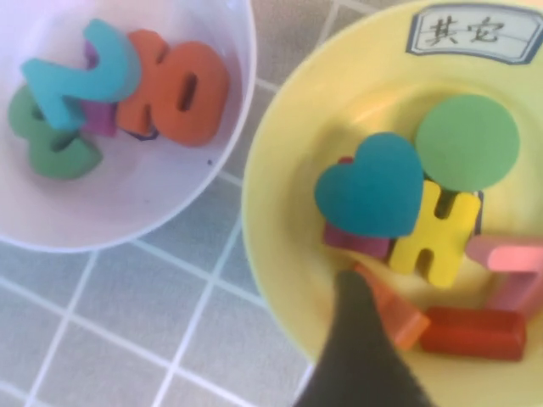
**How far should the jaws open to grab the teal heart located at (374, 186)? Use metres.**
0.033 m

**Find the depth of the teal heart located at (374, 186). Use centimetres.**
16.8 cm

